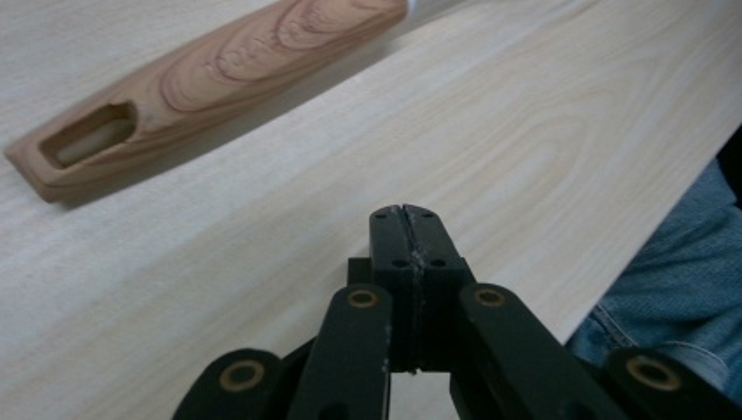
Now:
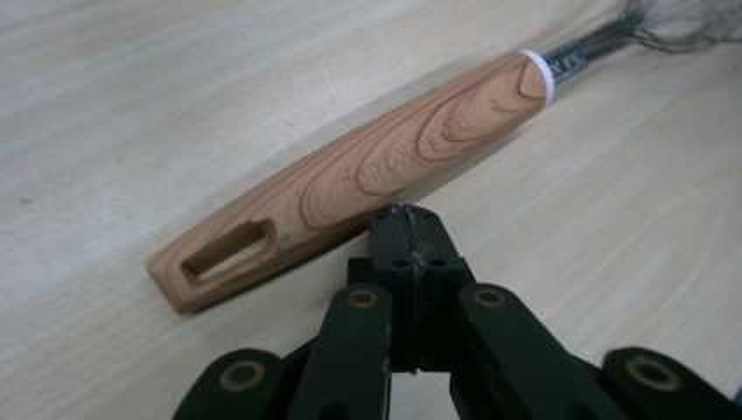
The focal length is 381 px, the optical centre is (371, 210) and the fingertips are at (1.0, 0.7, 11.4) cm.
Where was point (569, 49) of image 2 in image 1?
out of view
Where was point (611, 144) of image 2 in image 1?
[486, 58]
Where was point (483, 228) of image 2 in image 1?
[356, 122]
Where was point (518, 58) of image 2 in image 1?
out of view
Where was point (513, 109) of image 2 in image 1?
[373, 6]
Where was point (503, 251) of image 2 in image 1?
[376, 143]
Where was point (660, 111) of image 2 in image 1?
[534, 33]
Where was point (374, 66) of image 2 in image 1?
out of view
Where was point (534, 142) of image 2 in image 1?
[409, 50]
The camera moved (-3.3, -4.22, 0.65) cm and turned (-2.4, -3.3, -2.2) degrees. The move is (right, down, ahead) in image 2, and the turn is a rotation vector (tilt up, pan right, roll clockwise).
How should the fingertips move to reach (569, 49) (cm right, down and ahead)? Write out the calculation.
In image 1: out of view, so can't triangulate
Estimated depth: about 13.0 cm
Right of the camera = (x - centre x) * depth / focal length = (569 - 371) * 13.0 / 381 = 6.8 cm
Down from the camera = (y - centre y) * depth / focal length = (49 - 210) * 13.0 / 381 = -5.5 cm
Offset = (right, down, depth) - fingertips = (6.8, -5.5, 13.0) - (1.0, 0.7, 11.4) = (5.8, -6.2, 1.6) cm
Between the fingers? no
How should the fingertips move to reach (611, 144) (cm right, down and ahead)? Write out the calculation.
In image 1: (486, 58)
Lens distortion: small
Without the rotation = (486, 58) rotated by (2.4, 3.3, 2.2) degrees = (519, 41)
Disparity in y = 41 - 144 = -103 px
Pixels from centre = 41 - 210 = -169 px
Depth = (focal length * move down - pixels from centre * move ahead) / disparity = (381 * (-4.22) - (-169) * 0.65) / (-103) = (-1607.82 - (-109.85)) / (-103) = -1497.97 / (-103) = 14.5 cm
Right of the camera = (x - centre x) * depth / focal length = (611 - 371) * 14.5 / 381 = 9.1 cm
Down from the camera = (y - centre y) * depth / focal length = (144 - 210) * 14.5 / 381 = -2.5 cm
Offset = (right, down, depth) - fingertips = (9.1, -2.5, 14.5) - (1.0, 0.7, 11.4) = (8.1, -3.2, 3.1) cm
Between the fingers? no
